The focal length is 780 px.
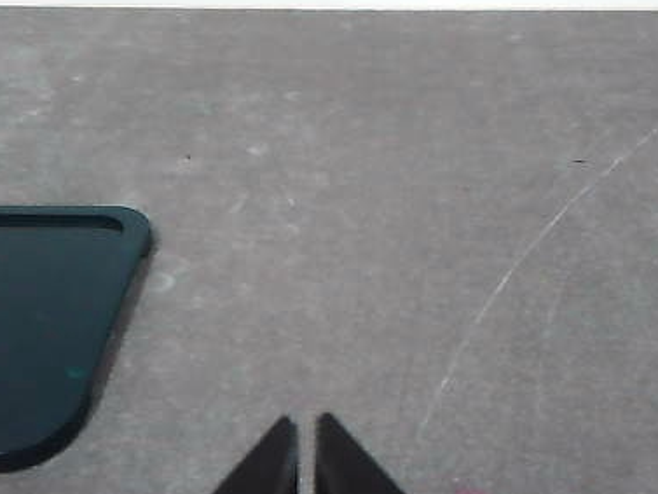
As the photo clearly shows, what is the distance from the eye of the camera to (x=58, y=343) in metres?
0.309

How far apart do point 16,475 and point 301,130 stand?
0.286 meters

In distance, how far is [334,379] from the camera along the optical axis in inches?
11.81

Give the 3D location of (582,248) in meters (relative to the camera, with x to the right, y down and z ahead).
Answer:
(0.120, 0.001, 0.379)

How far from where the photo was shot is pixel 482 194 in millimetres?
422

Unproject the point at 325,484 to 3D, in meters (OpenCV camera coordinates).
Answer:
(0.000, 0.030, 0.100)

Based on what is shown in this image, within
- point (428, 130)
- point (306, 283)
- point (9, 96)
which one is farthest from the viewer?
point (9, 96)

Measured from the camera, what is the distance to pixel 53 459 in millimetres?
264

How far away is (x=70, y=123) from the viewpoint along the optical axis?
49.0 centimetres

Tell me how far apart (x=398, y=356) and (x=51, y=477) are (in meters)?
0.135

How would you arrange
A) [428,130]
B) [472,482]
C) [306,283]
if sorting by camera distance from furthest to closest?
[428,130], [306,283], [472,482]

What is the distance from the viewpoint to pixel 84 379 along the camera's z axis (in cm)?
28.7

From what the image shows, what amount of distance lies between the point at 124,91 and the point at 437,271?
0.283 metres

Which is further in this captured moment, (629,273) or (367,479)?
(629,273)

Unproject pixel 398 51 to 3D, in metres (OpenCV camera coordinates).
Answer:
(0.053, -0.150, 0.605)

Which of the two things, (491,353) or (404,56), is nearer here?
(491,353)

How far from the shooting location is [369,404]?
0.289 m

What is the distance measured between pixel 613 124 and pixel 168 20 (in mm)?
374

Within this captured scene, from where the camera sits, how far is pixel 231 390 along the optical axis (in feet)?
0.965

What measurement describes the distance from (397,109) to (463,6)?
0.217m

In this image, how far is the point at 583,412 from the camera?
0.288 m

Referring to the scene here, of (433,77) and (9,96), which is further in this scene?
(433,77)
